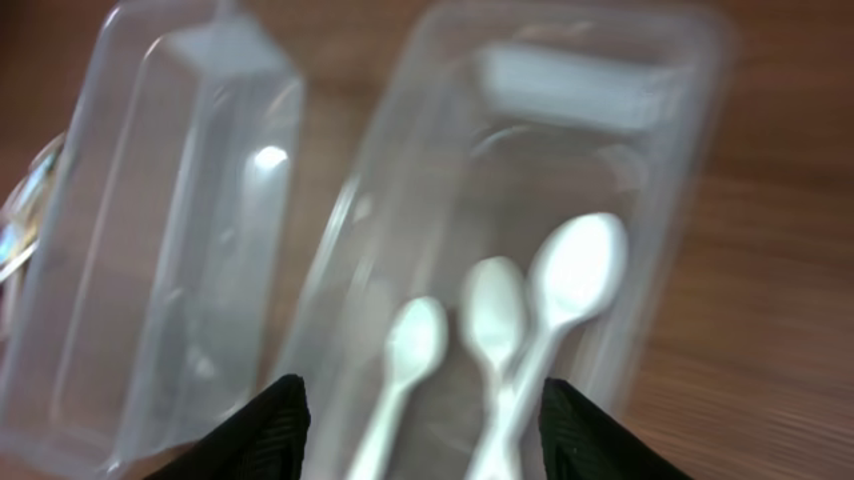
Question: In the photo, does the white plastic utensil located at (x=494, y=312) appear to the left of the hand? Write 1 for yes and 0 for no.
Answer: 0

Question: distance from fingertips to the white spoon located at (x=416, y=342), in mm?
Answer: Approximately 173mm.

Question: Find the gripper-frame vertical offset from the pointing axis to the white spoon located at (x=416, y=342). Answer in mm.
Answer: 97mm down.

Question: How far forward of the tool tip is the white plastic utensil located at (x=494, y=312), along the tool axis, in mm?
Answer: Approximately 142mm.

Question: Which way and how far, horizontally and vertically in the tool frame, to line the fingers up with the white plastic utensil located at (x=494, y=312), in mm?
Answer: 41mm to the right; 74mm down.

